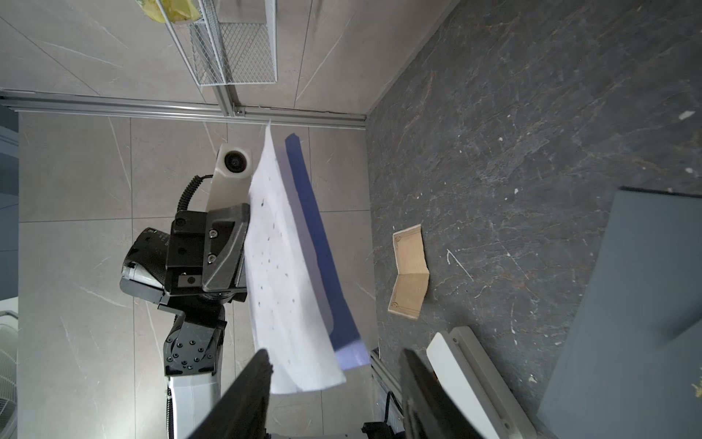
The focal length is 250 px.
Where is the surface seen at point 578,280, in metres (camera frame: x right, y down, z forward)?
(0.247, 0.057, 0.252)

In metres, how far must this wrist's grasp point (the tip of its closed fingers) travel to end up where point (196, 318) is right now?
0.255

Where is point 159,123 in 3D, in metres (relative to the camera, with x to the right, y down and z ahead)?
(-0.503, -0.254, 0.694)

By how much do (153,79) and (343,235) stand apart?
624 millimetres

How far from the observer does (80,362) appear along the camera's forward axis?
62.0cm

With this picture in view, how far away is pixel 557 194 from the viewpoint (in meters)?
0.266

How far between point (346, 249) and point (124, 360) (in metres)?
0.661

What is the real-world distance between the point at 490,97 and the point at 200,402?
20.58 inches

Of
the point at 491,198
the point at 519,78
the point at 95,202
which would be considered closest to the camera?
the point at 519,78

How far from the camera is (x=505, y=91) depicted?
319 millimetres

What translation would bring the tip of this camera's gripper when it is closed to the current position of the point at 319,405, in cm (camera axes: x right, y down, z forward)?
(-5.9, 48.5, 66.7)

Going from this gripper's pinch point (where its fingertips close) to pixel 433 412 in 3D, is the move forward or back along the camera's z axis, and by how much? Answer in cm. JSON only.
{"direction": "back", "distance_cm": 3.3}

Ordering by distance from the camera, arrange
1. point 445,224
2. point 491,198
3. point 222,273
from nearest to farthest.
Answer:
point 222,273, point 491,198, point 445,224

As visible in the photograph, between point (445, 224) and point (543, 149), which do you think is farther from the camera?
point (445, 224)

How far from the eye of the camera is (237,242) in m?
0.182

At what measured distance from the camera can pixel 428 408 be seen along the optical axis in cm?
6.3

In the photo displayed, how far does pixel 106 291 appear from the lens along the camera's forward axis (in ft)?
2.105

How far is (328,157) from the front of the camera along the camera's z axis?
815 millimetres

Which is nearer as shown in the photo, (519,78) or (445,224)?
(519,78)

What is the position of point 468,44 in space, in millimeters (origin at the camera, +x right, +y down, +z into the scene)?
(199, -249, 373)

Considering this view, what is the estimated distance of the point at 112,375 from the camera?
24.98 inches

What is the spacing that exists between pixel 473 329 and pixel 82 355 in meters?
0.908

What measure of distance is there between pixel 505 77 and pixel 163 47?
0.613 meters

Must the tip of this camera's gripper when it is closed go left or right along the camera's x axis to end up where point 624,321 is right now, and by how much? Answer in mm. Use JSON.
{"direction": "right", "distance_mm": 253}

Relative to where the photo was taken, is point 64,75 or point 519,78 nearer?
point 519,78

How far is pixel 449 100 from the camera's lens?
0.418 metres

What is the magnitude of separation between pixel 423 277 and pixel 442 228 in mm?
110
